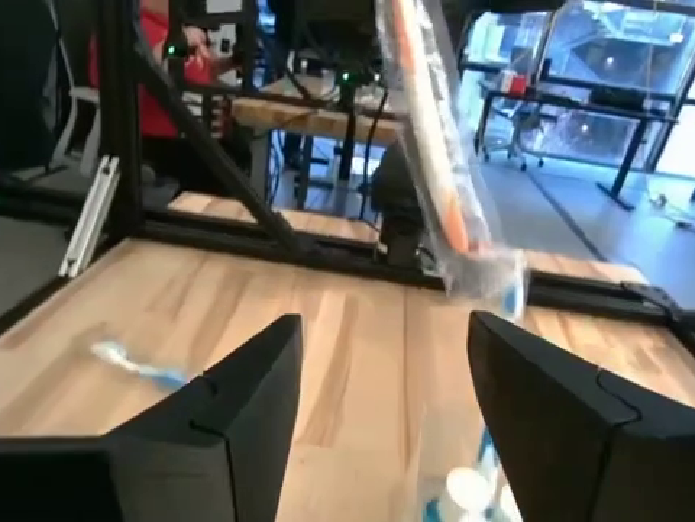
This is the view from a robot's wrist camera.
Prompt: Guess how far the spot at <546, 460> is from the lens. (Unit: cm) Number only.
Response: 7.5

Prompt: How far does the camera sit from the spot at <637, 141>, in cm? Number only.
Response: 415.7

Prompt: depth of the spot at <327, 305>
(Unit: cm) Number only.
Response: 54.7

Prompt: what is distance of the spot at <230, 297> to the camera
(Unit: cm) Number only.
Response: 53.2

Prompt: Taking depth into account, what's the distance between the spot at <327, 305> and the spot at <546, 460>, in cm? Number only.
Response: 47.6

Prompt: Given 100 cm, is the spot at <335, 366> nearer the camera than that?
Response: Yes.

